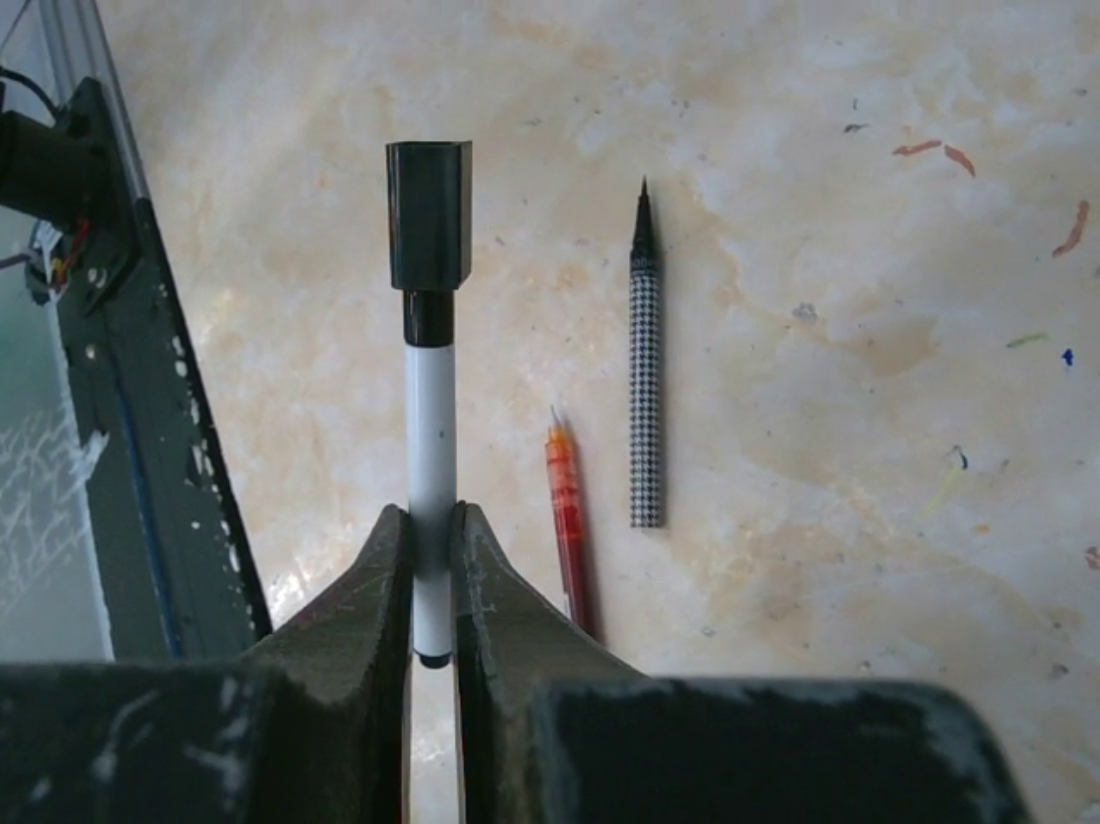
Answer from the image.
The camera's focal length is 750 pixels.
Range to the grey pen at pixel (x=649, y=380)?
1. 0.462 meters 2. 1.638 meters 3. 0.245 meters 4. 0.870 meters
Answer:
3
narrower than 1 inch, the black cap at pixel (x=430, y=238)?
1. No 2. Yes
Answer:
2
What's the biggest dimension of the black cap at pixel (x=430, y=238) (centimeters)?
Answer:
2.3 centimeters
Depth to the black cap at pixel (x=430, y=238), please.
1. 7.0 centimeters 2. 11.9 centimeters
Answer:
2
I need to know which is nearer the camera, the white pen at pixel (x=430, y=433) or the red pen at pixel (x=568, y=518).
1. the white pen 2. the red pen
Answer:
1
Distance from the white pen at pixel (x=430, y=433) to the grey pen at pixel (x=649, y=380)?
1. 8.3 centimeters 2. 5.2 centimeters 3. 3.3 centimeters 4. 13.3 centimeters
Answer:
4
